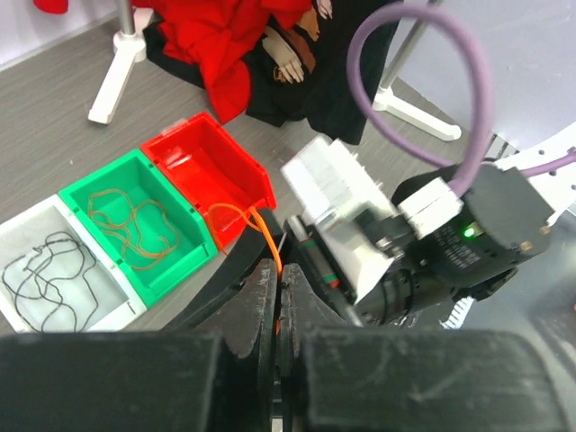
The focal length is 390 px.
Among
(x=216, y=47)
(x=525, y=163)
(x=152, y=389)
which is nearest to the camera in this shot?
(x=152, y=389)

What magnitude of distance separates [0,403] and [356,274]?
0.17m

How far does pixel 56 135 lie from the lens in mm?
603

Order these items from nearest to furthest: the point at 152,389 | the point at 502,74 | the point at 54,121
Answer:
the point at 152,389 < the point at 54,121 < the point at 502,74

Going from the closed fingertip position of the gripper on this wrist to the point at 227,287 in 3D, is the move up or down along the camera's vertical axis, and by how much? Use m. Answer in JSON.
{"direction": "down", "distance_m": 0.023}

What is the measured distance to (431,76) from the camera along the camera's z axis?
2.789 ft

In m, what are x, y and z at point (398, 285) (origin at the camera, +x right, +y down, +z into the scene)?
(0.067, 0.042, 0.236)

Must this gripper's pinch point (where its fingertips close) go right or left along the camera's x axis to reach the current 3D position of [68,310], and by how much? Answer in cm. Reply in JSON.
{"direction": "left", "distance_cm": 28.0}

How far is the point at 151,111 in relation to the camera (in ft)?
2.19

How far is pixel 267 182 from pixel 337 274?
40.5 cm

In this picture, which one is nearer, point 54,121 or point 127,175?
point 127,175

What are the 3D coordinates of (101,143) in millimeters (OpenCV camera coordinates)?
(-300, -116, 617)

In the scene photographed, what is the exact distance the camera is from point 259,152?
68.5cm

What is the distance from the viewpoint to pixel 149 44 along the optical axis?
0.71m

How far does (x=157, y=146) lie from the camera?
1.838 ft

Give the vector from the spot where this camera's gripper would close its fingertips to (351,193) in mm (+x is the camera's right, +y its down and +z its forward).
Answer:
(30, -27, 6)

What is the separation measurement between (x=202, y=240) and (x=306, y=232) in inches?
13.89

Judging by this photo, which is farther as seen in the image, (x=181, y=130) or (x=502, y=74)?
(x=502, y=74)

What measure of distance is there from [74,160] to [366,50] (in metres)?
0.46

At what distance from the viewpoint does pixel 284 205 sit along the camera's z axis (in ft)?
2.13

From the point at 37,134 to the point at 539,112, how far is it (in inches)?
35.89

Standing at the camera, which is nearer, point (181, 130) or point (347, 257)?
point (347, 257)

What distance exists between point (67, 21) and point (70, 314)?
0.53 metres

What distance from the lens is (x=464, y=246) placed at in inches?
8.00

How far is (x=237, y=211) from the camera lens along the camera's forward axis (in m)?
0.62

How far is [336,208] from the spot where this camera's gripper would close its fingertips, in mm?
33

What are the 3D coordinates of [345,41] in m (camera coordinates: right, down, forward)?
(0.072, -0.219, 0.490)
